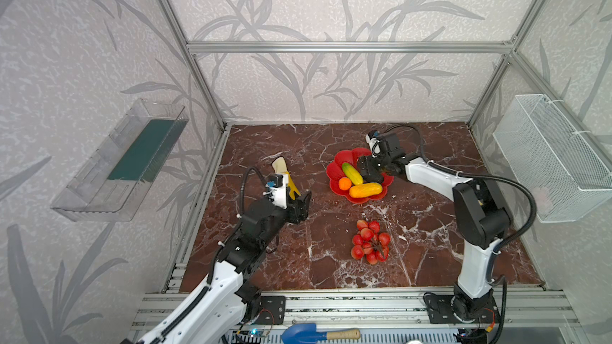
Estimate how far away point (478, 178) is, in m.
0.547
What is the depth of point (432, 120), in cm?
125.7
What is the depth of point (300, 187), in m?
1.020
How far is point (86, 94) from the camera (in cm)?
60.2
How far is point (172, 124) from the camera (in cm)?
72.1
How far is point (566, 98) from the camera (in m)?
0.777
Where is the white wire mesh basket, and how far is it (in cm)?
(570, 185), 61.7 cm
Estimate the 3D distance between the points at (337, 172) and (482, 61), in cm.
72.5
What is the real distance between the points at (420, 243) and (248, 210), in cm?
59.4
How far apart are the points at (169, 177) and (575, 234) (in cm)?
127.4
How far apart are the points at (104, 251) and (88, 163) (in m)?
0.228
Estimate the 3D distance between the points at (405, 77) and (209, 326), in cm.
102.7
